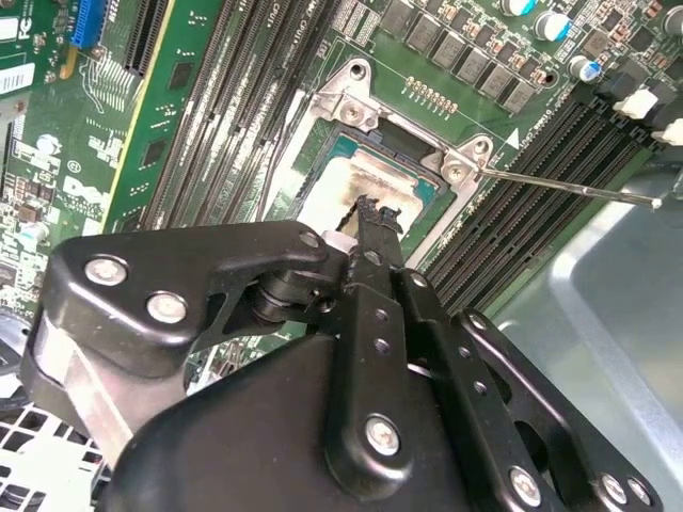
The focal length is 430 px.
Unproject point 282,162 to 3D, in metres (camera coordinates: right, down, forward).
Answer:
(-0.023, -0.036, 0.168)

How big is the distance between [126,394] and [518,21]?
15.6 cm

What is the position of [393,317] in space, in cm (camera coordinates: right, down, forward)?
(1.2, 1.4, 9.4)

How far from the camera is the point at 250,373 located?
6.9 cm

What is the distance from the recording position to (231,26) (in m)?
0.141

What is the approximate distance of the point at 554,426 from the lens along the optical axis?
0.095 meters

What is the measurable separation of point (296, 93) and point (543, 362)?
14.7cm

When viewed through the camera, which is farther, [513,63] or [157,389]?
[513,63]

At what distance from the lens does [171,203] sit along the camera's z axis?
17.6 centimetres

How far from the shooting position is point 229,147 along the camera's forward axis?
164 millimetres

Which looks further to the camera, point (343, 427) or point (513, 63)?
point (513, 63)

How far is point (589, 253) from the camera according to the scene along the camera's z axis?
0.597ft

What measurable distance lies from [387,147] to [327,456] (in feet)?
0.414

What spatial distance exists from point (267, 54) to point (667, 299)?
162mm

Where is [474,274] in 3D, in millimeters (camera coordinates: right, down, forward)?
(63, 10, 196)

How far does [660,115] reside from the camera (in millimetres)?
144

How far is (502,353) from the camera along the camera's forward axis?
10.7 cm

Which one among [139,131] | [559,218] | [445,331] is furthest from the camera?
[559,218]

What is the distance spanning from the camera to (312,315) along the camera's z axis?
112 mm

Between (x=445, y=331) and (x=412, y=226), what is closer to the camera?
(x=445, y=331)

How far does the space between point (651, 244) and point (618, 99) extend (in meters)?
0.058

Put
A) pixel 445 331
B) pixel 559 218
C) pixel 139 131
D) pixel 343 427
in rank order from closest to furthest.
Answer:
pixel 343 427 < pixel 445 331 < pixel 139 131 < pixel 559 218

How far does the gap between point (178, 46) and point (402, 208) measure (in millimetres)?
97
